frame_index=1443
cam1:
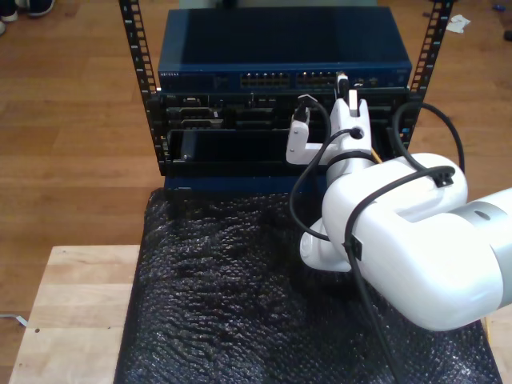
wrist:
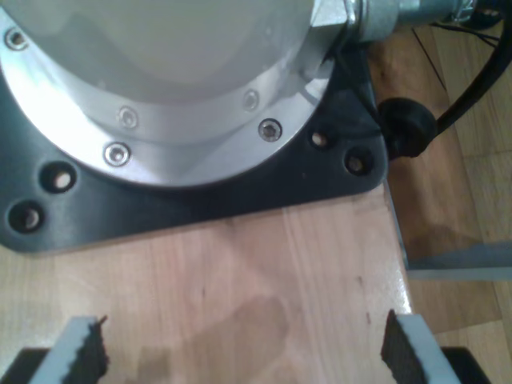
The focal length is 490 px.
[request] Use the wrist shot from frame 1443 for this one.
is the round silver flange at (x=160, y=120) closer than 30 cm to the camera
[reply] yep
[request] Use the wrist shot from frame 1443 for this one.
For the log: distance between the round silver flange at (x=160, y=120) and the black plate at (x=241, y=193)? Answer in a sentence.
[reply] The actual distance between the round silver flange at (x=160, y=120) and the black plate at (x=241, y=193) is close to 6.0 cm.
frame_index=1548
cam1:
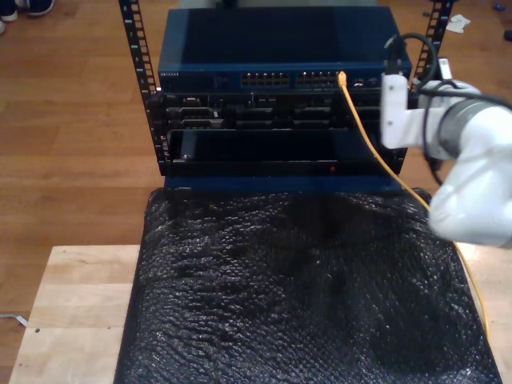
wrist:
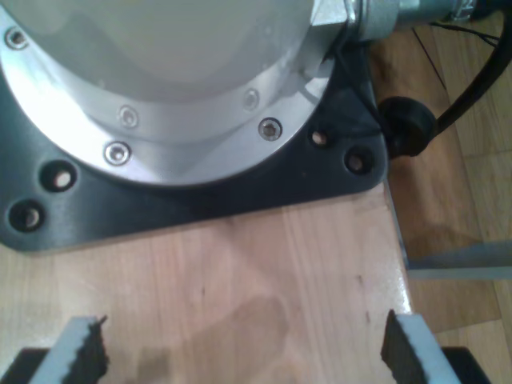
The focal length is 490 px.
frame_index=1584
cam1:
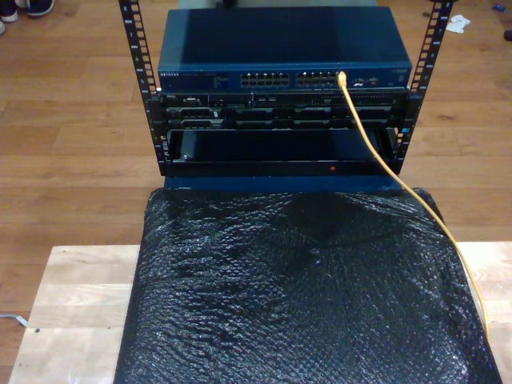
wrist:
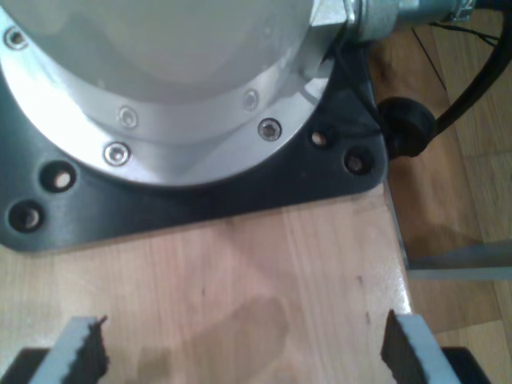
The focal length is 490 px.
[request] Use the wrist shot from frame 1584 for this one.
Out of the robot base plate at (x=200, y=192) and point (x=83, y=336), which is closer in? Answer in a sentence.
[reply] Out of the robot base plate at (x=200, y=192) and point (x=83, y=336), closest to the camera is point (x=83, y=336).
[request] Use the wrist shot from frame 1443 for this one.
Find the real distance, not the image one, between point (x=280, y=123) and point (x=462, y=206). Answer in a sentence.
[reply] The real-world distance between point (x=280, y=123) and point (x=462, y=206) is approximately 104.2 cm.
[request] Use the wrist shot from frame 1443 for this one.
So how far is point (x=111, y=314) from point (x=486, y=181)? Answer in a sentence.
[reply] As the crow flies, point (x=111, y=314) to point (x=486, y=181) is 110.0 cm.
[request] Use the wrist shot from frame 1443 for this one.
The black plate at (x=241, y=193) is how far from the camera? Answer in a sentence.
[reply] In camera coordinates, the black plate at (x=241, y=193) has a depth of 16.8 cm.
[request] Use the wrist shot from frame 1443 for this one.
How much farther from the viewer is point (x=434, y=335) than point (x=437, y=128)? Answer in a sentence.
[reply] The front-to-back separation from point (x=437, y=128) back to point (x=434, y=335) is 82.4 cm.
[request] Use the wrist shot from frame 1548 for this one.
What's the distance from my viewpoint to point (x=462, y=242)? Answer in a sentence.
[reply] Point (x=462, y=242) appears at a camera distance of 108.7 cm.
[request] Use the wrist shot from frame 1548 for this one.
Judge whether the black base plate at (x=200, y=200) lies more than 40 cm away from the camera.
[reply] nope
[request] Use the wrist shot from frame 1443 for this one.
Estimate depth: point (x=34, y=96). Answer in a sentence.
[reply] From the lens, point (x=34, y=96) is about 16.5 cm away.
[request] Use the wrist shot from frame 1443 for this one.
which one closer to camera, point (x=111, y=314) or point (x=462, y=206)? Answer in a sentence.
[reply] Of point (x=111, y=314) and point (x=462, y=206), the lower depth value goes to point (x=111, y=314).
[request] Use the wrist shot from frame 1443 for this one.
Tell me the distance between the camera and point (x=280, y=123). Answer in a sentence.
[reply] The camera depth at point (x=280, y=123) is 15.9 cm.
